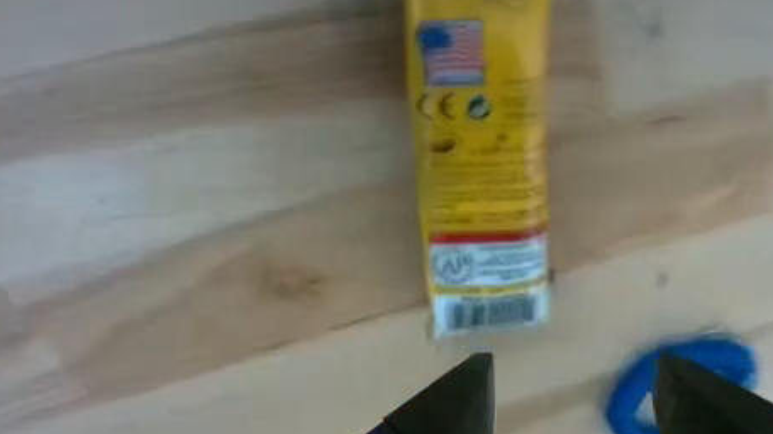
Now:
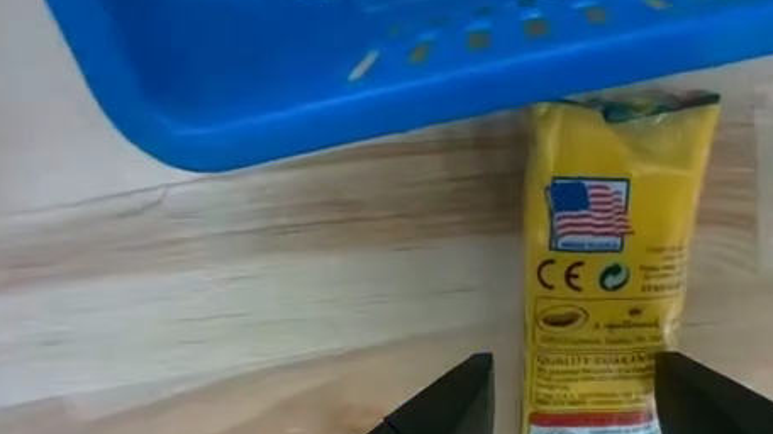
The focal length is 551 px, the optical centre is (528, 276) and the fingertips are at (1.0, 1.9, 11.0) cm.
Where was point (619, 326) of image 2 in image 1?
[491, 150]
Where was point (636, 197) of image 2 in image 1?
[490, 35]
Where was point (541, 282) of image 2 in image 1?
[422, 114]
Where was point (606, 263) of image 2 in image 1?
[472, 94]
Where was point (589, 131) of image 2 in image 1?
out of view
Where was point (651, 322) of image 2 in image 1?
[517, 147]
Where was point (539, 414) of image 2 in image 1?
[436, 233]
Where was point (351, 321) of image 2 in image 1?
[269, 185]
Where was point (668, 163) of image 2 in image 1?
[514, 6]
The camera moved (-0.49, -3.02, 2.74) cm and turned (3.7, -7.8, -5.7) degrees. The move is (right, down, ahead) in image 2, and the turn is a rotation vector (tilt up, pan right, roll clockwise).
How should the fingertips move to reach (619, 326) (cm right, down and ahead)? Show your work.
Match in image 1: (491, 150)
Lens distortion: small
Corrected for the turn = (491, 150) rotated by (-3.7, 7.8, 5.7) degrees = (577, 187)
Disparity in y = 187 - 326 = -139 px
Pixels from centre = 187 - 276 = -89 px
Depth = (focal length * move down - pixels from centre * move ahead) / disparity = (551 * (-3.02) - (-89) * 2.74) / (-139) = (-1664.02 - (-243.86)) / (-139) = -1420.16 / (-139) = 10.2 cm
Right of the camera = (x - centre x) * depth / focal length = (619 - 528) * 10.2 / 551 = 1.7 cm
Down from the camera = (y - centre y) * depth / focal length = (326 - 276) * 10.2 / 551 = 0.9 cm
Offset = (right, down, depth) - fingertips = (1.7, 0.9, 10.2) - (1.0, 1.9, 11.0) = (0.7, -1.0, -0.8) cm
Between the fingers? maybe
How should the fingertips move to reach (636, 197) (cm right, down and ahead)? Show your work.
Match in image 1: (490, 35)
Lens distortion: small
Corrected for the turn = (490, 35) rotated by (-3.7, 7.8, 5.7) degrees = (587, 77)
Disparity in y = 77 - 197 = -120 px
Pixels from centre = 77 - 276 = -199 px
Depth = (focal length * move down - pixels from centre * move ahead) / disparity = (551 * (-3.02) - (-199) * 2.74) / (-120) = (-1664.02 - (-545.26)) / (-120) = -1118.76 / (-120) = 9.3 cm
Right of the camera = (x - centre x) * depth / focal length = (636 - 528) * 9.3 / 551 = 1.8 cm
Down from the camera = (y - centre y) * depth / focal length = (197 - 276) * 9.3 / 551 = -1.3 cm
Offset = (right, down, depth) - fingertips = (1.8, -1.3, 9.3) - (1.0, 1.9, 11.0) = (0.8, -3.2, -1.7) cm
Between the fingers? no
